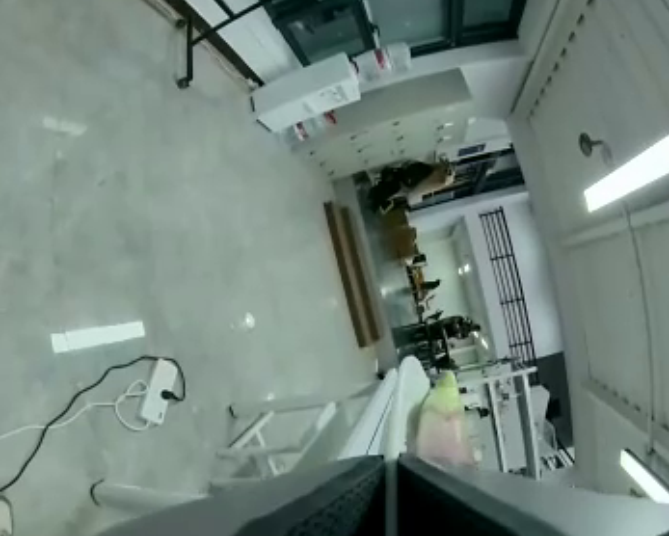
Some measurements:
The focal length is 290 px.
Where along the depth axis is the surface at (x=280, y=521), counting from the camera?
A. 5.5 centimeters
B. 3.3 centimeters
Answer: A. 5.5 centimeters
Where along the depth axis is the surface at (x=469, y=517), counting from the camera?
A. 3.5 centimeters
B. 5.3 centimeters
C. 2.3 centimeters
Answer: B. 5.3 centimeters
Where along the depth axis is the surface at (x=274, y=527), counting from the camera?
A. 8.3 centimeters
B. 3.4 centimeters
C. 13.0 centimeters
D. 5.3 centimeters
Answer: D. 5.3 centimeters
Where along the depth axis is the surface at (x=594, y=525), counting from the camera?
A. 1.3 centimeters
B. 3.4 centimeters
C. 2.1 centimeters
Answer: B. 3.4 centimeters
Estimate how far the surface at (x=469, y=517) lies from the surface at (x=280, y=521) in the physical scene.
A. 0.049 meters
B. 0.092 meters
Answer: A. 0.049 meters
